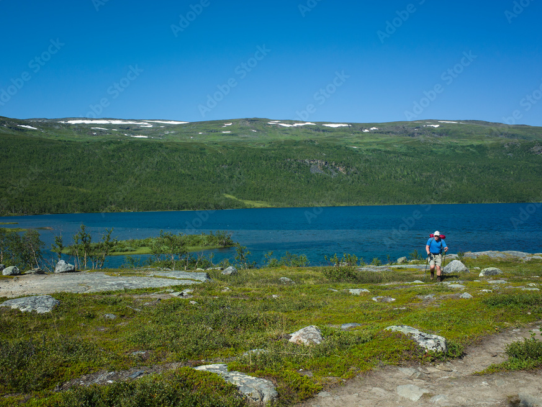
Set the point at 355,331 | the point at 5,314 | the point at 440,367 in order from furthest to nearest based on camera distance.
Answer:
1. the point at 5,314
2. the point at 355,331
3. the point at 440,367

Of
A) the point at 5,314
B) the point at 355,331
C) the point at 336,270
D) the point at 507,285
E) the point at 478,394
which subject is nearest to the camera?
the point at 478,394

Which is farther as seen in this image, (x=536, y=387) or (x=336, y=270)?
(x=336, y=270)

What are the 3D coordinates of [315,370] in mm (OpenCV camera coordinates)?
(1114, 4217, 8870)

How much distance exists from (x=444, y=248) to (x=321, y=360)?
54.4ft

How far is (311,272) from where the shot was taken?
33592mm

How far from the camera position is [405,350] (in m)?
9.70

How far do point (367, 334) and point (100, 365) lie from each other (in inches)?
296

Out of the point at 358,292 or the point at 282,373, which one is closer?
the point at 282,373

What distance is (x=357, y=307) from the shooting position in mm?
16017

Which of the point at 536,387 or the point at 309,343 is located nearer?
the point at 536,387

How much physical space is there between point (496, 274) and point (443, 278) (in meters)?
4.29

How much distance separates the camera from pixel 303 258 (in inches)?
1948

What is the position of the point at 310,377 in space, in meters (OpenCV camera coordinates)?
(0.95, 4.17, 8.39)

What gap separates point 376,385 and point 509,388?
9.24ft

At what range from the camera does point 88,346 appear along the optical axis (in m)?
10.6

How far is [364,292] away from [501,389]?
494 inches

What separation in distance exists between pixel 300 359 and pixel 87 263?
67977mm

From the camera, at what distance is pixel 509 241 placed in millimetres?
79757

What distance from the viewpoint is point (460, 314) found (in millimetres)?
12847

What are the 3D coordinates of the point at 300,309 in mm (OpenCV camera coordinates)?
(1346, 4919, 16198)

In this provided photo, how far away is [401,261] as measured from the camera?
44.7 metres

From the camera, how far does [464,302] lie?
14.8m
